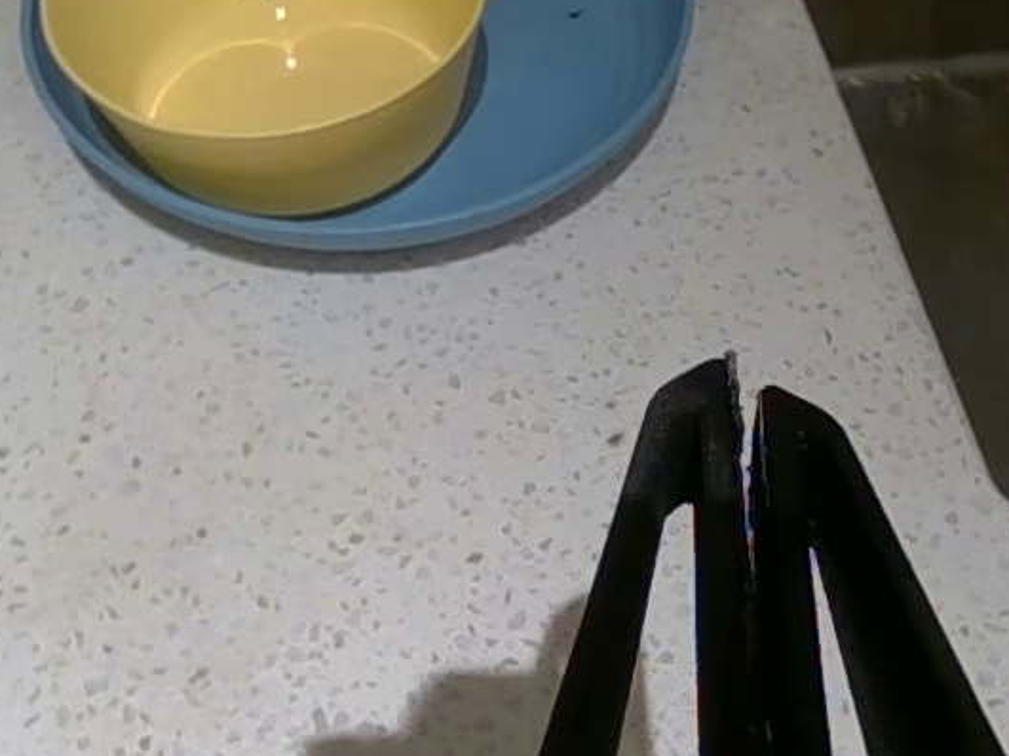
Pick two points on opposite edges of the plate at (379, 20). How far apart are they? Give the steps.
Real size ≈ 18.4 cm
Endpoints: (23, 20), (690, 20)
Size in the image = 690 - 23 = 667 px
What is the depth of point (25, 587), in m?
0.289
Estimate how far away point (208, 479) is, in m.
0.305
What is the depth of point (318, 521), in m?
0.301
